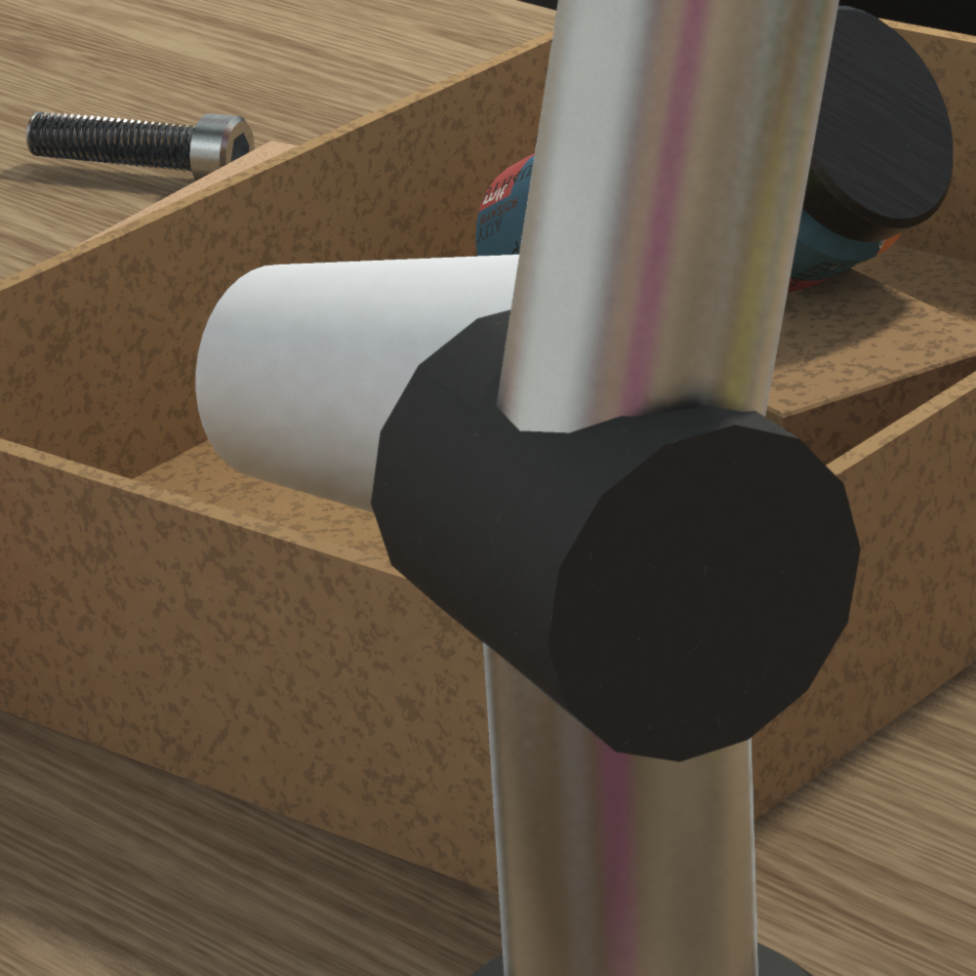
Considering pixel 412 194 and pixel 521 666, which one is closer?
pixel 521 666

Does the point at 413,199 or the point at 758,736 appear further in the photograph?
the point at 413,199

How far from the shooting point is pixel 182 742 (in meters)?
0.942

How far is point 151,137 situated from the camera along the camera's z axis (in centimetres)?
131.9

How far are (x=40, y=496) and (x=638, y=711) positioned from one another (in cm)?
27.9

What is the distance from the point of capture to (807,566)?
2.323 feet

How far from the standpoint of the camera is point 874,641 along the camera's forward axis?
0.937 m

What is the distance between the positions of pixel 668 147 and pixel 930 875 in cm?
26.5

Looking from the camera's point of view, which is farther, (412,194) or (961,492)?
(412,194)

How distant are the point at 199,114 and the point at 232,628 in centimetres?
50.5

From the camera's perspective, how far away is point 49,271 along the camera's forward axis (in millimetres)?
1053

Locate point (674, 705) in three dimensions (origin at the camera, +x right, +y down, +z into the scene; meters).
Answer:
(0.034, 0.039, 0.705)

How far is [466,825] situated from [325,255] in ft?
0.978

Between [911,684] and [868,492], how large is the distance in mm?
62

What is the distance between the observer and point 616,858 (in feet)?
2.395

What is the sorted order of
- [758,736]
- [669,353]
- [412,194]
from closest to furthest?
[669,353]
[758,736]
[412,194]

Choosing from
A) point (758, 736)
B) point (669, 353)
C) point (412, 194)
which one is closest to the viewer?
point (669, 353)

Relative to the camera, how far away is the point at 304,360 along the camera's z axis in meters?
0.933

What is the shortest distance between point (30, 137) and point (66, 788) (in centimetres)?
43.9

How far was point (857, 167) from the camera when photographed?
103.3cm

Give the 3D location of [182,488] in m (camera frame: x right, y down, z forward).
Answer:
(-0.086, 0.000, 1.092)

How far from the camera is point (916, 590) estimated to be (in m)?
0.948

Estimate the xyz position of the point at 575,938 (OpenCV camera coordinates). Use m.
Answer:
(0.017, 0.086, 0.740)
